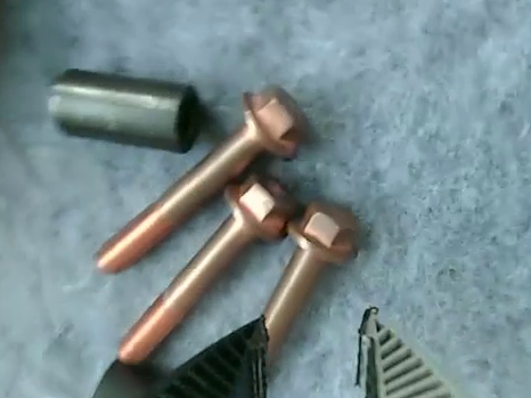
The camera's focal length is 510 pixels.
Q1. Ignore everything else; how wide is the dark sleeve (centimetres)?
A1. Approx. 1.7 centimeters

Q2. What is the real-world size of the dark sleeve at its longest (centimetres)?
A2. Approx. 3.9 centimeters

